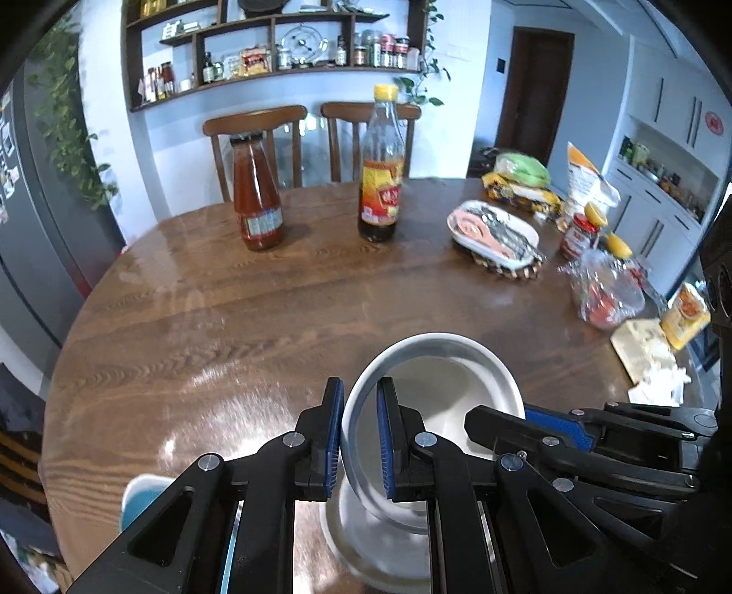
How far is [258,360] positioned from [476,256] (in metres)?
0.35

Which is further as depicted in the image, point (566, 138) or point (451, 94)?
point (566, 138)

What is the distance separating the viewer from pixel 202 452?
8.42 inches

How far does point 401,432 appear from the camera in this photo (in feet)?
0.27

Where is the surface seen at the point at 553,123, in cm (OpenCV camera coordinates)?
(210.6, -208.4, 205.4)

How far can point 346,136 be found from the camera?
109.6 cm

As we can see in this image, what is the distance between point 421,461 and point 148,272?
20.17 inches

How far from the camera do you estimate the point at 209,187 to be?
116.9cm

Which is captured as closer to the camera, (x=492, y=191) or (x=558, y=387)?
(x=558, y=387)

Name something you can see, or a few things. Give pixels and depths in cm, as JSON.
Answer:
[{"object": "red sauce bottle", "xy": [256, 201], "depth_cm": 35.5}, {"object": "white bowl", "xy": [438, 388], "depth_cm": 14.0}, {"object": "round wooden table", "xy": [229, 320], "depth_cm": 32.4}, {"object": "yellow cap", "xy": [386, 93], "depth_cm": 27.5}]

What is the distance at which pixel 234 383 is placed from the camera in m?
0.27

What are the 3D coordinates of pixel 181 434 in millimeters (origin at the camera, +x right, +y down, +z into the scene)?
(-183, 124, 222)

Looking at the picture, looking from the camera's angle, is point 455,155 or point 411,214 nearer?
point 411,214

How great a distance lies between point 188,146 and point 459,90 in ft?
4.55

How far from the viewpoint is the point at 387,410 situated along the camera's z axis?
9.5 cm

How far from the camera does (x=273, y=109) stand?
0.88m

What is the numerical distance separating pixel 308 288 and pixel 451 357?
268 millimetres

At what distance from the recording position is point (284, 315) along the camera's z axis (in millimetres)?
333
